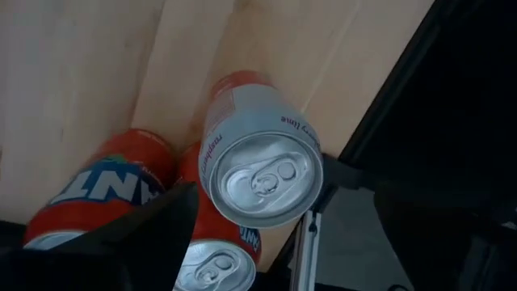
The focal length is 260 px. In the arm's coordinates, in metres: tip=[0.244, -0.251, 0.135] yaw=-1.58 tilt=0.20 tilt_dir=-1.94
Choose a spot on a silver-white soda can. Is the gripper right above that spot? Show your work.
Silver-white soda can: at (261, 165)
Spot straight below the gripper: (275, 176)
Gap right in the image ~ -0.007 m
Gap up in the image ~ 0.007 m
Image right, in the arm's axes = (cos(yaw), sin(yaw)) = (cos(-1.58), sin(-1.58)) = (-0.009, -1.000)
Image up, in the arm's axes = (-sin(yaw), cos(yaw)) = (1.000, -0.009)
Move = gap right * image right + gap up * image up = -0.007 * (-0.009, -1.000) + 0.007 * (1.000, -0.009) = (0.007, 0.007) m
New position = tip + move = (0.244, -0.251) + (0.007, 0.007) = (0.251, -0.244) m
Length of the move = sqrt(0.007**2 + 0.007**2) = 0.010 m
Lined up (within 0.02 m)? 0.010 < 0.02, so yes
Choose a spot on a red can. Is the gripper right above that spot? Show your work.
Red can: at (124, 176)
Spot straight below the gripper: (275, 176)
Gap right in the image ~ -0.085 m
Gap up in the image ~ -0.020 m
Image right, in the arm's axes = (cos(yaw), sin(yaw)) = (cos(-1.58), sin(-1.58)) = (-0.009, -1.000)
Image up, in the arm's axes = (-sin(yaw), cos(yaw)) = (1.000, -0.009)
Move = gap right * image right + gap up * image up = -0.085 * (-0.009, -1.000) + (-0.020) * (1.000, -0.009) = (-0.019, 0.085) m
New position = tip + move = (0.244, -0.251) + (-0.019, 0.085) = (0.225, -0.166) m
Length of the move = sqrt((-0.019)**2 + 0.085**2) = 0.087 m
Lined up (within 0.02 m)? 0.087 >= 0.02, so no
